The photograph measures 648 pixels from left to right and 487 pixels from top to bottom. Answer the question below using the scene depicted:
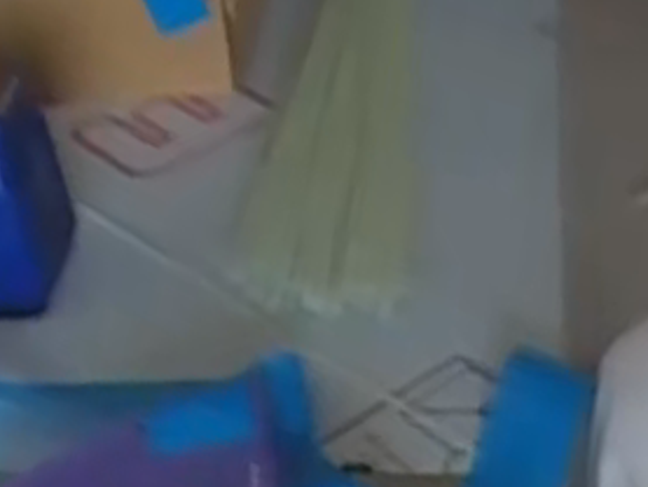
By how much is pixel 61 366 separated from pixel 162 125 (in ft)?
0.684

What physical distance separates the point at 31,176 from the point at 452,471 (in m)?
0.227

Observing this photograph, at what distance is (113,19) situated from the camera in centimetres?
83.3

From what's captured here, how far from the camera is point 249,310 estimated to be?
0.686 m

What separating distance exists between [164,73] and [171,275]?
172 millimetres

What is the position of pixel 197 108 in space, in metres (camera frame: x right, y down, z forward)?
(-0.069, -0.074, 0.860)

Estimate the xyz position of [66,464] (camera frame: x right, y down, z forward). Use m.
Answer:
(-0.098, 0.084, 0.604)

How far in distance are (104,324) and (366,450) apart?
0.483 ft

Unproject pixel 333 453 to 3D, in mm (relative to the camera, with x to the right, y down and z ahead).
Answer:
(4, 83, 622)

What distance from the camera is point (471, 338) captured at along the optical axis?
67.9cm

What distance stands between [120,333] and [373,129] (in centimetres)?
20.4

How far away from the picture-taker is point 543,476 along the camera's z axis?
23.67 inches

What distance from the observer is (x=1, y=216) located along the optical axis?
0.684 metres

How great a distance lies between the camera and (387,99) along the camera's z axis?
0.850 meters

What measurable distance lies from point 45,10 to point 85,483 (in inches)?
13.07

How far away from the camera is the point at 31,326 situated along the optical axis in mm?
696

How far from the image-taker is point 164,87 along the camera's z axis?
2.813 feet

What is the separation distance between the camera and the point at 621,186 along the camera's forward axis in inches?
64.30
